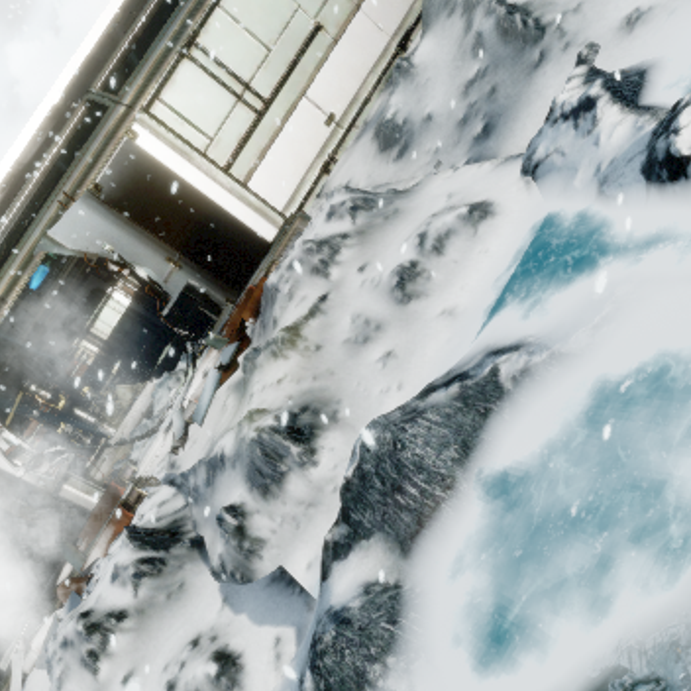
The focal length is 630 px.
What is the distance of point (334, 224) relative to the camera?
7932mm

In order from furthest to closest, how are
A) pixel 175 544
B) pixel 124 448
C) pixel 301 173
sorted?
pixel 124 448, pixel 301 173, pixel 175 544

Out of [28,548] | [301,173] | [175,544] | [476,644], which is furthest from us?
[301,173]

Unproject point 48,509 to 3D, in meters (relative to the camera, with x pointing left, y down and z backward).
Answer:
(4.51, 2.52, -9.37)

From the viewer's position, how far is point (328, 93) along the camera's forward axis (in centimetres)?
1123

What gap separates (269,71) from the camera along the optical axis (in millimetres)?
10887

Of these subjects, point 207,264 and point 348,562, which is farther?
point 207,264

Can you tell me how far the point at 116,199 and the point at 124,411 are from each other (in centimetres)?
839

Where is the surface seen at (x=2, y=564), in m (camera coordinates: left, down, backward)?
(5.38, 3.47, -9.58)

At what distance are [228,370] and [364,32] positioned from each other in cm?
639

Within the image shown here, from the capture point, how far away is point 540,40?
23.9 feet

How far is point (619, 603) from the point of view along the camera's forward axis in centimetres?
298

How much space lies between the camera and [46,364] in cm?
1728

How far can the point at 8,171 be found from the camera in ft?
39.9

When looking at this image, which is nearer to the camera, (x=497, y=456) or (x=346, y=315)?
(x=497, y=456)

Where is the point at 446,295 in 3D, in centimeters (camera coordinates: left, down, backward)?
(-98, -45, -616)

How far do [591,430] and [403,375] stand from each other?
225cm

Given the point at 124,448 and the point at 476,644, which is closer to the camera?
the point at 476,644

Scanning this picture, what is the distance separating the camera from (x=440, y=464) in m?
4.39

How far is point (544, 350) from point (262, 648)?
329 centimetres

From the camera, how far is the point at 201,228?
10.6 m

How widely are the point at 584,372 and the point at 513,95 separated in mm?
4372

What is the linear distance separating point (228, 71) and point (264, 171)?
1554mm
